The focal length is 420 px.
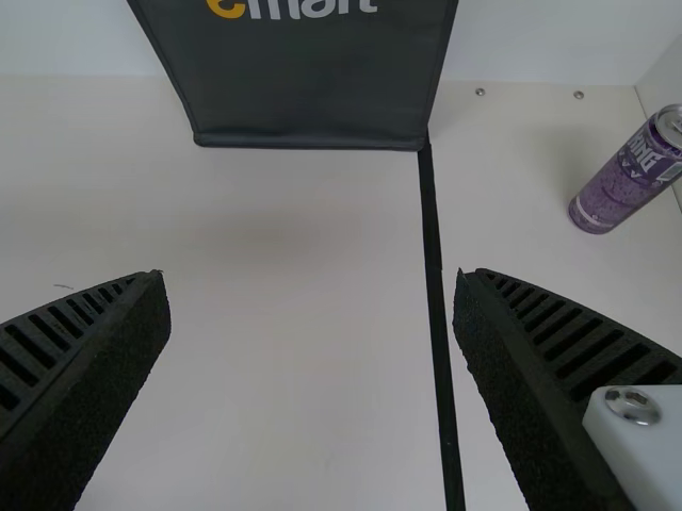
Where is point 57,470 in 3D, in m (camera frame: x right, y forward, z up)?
(-0.046, 0.067, -0.035)

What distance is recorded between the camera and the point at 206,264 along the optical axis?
470mm

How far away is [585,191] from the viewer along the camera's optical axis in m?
0.477

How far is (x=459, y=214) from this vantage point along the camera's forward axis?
503 mm

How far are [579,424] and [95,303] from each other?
98 mm

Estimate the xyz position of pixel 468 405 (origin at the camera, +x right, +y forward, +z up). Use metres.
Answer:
(0.125, 0.413, -0.149)

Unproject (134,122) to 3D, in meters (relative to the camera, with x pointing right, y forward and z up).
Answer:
(-0.275, 0.551, 0.175)

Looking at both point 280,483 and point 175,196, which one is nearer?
point 280,483

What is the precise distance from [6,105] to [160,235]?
310 mm

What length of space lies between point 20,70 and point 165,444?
551mm

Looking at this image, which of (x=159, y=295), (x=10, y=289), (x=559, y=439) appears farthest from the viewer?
(x=10, y=289)

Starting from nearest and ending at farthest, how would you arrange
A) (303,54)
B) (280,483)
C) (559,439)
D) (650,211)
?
(559,439), (280,483), (303,54), (650,211)

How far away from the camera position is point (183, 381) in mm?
417

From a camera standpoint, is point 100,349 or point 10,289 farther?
point 10,289

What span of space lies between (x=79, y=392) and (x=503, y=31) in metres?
0.607

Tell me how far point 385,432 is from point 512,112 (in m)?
0.450

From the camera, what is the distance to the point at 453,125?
561mm

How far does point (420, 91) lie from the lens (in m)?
0.461

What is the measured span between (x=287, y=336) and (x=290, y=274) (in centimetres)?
7.1

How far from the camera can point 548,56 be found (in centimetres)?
56.3

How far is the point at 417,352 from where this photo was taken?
0.434 m

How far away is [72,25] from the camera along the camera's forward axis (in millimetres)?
520

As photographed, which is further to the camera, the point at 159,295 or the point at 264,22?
the point at 264,22
